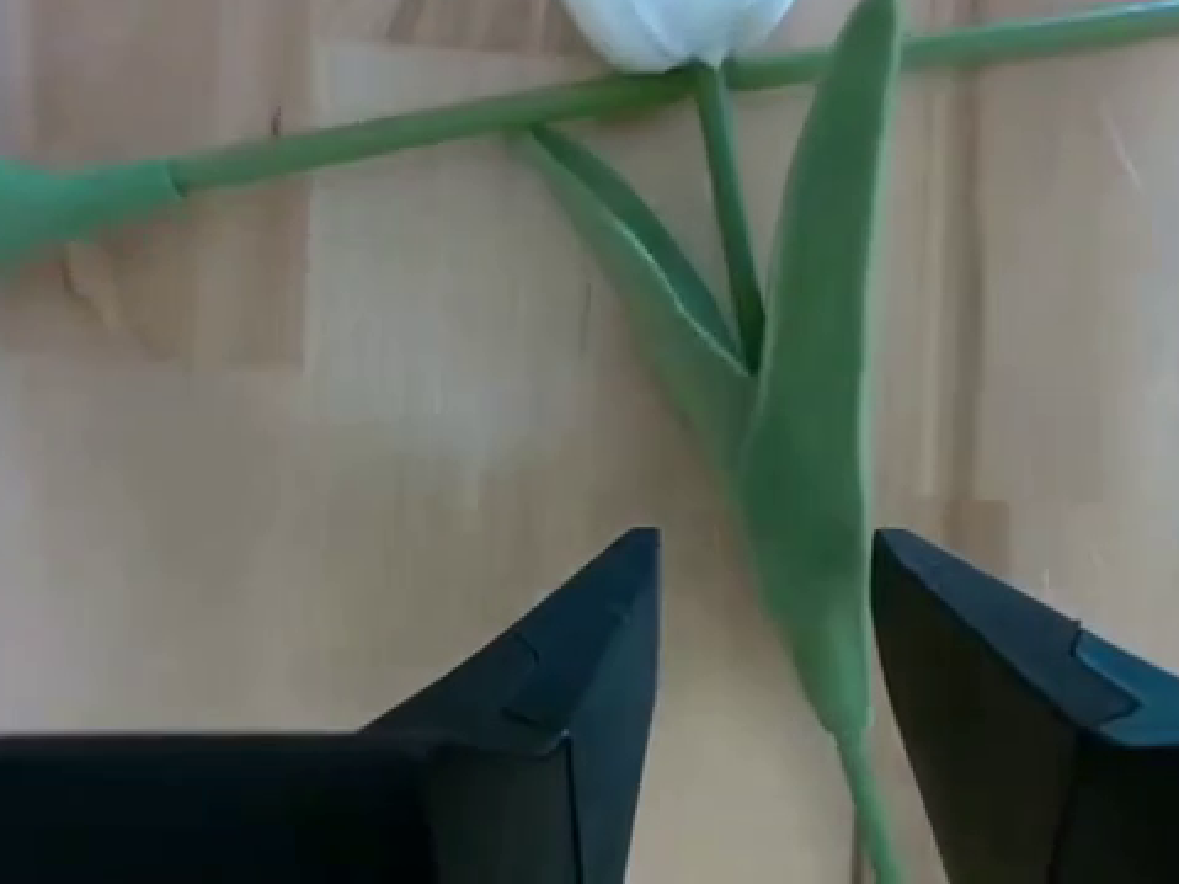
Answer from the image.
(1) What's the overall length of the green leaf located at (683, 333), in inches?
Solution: 2.0 inches
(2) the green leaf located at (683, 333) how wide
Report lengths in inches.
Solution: 0.4 inches
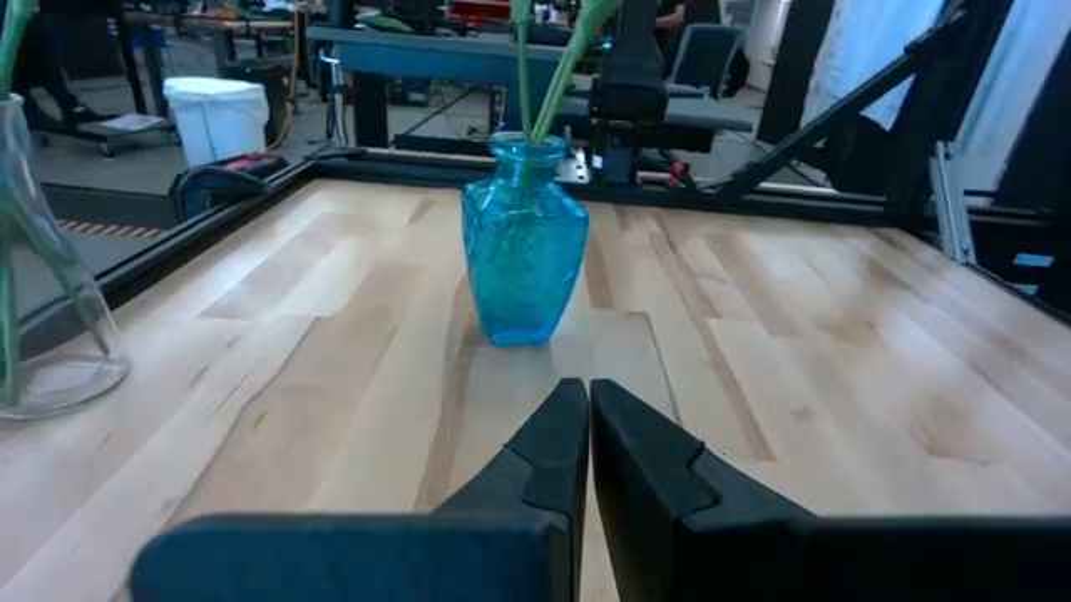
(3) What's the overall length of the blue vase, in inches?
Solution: 4.7 inches
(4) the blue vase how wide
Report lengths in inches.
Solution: 2.8 inches
